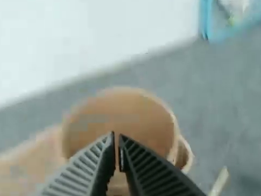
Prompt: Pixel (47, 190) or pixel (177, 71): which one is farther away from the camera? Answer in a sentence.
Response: Of pixel (47, 190) and pixel (177, 71), the one with the larger depth is pixel (177, 71).

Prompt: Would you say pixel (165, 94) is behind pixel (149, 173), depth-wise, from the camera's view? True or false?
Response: true

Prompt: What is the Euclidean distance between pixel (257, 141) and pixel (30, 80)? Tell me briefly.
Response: Straight-line distance, pixel (257, 141) to pixel (30, 80): 37.9cm.

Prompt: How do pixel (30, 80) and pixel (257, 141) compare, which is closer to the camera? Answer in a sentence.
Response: Between pixel (30, 80) and pixel (257, 141), the lens is nearest to pixel (257, 141).

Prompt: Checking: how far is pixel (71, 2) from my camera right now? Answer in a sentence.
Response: Pixel (71, 2) lies at roughly 39.3cm from the camera.

